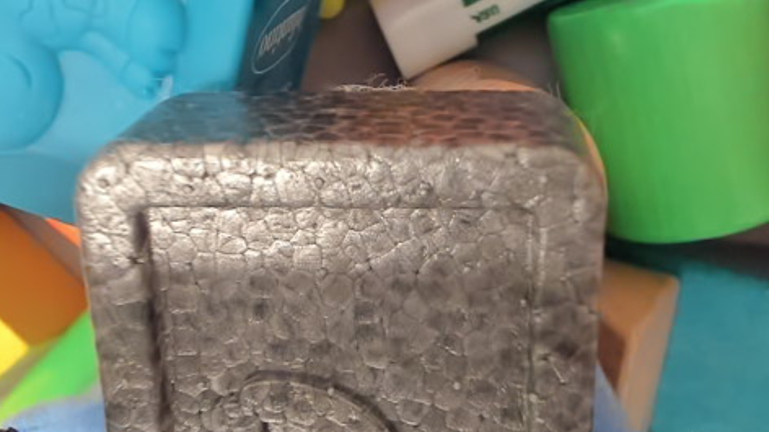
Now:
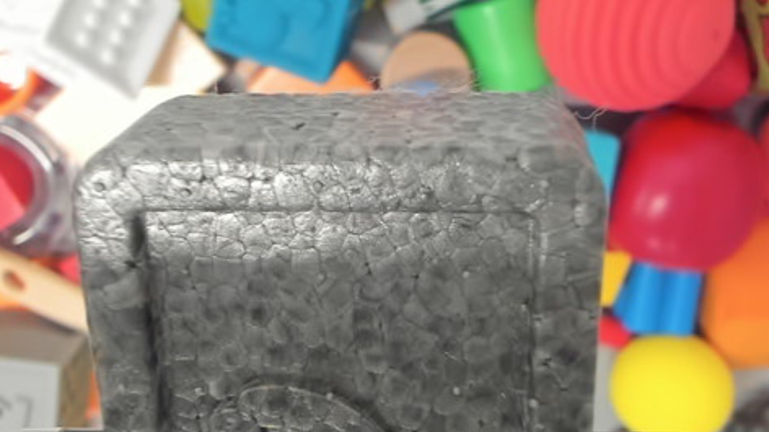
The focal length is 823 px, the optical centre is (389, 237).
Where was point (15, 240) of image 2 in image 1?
out of view
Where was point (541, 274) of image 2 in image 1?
moved
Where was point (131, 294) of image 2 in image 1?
moved
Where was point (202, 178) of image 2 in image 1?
moved
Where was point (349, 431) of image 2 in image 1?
moved
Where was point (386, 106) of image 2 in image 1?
moved
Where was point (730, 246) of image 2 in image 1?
out of view
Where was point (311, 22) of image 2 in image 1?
[138, 67]
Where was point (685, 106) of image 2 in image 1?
out of view
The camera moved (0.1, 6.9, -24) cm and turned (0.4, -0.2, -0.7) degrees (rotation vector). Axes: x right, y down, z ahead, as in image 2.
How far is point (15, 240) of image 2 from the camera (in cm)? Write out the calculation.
In image 1: out of view, so can't triangulate
Estimated depth ≈ 44.0 cm
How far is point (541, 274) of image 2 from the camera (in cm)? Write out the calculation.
In image 1: it moved, so can't triangulate
Estimated depth ≈ 7.9 cm
